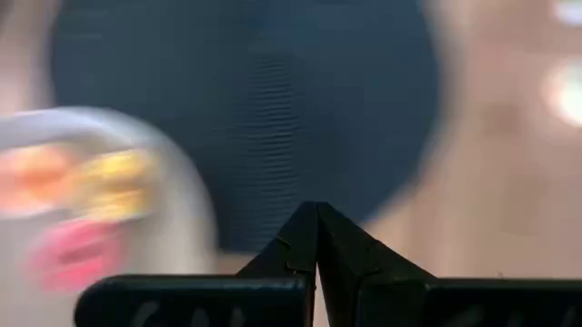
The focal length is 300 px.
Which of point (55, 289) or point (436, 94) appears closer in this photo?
point (55, 289)

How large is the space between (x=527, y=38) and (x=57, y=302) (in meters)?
0.494

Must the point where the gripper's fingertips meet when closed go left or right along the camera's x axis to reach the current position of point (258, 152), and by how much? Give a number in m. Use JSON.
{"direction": "left", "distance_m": 0.039}

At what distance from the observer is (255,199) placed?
0.236 meters

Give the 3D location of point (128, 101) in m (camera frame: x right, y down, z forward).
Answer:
(-0.136, -0.054, 0.241)

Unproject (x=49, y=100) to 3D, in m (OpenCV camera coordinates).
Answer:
(-0.194, -0.053, 0.232)

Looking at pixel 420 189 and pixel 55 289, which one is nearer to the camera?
pixel 55 289

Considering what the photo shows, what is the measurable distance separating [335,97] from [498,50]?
20.1 cm

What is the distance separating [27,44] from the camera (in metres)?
0.241

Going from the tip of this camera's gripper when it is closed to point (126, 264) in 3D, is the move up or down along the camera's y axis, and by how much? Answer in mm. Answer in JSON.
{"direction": "down", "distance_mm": 47}

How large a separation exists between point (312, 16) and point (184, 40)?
12.4cm

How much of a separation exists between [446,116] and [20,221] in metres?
0.353

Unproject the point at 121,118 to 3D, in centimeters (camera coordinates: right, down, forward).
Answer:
(-13.9, -3.9, 23.6)

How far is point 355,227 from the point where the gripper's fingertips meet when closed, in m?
0.029

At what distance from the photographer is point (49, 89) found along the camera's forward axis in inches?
9.20

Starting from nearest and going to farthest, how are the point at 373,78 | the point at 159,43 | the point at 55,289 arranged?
the point at 55,289 < the point at 159,43 < the point at 373,78

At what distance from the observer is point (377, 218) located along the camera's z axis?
0.248 meters

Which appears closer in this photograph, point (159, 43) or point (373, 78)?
point (159, 43)

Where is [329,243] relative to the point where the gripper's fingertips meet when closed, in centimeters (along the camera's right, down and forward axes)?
(0.0, 0.2, -3.1)

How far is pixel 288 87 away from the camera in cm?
26.6

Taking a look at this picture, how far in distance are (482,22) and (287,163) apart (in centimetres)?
27.7

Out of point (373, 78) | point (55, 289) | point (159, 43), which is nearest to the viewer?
point (55, 289)

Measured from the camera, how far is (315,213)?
95 mm

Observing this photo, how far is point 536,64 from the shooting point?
1.052 feet

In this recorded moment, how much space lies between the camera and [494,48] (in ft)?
1.038

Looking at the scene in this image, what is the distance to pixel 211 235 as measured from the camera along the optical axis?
22.5 centimetres

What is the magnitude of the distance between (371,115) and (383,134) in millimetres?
21
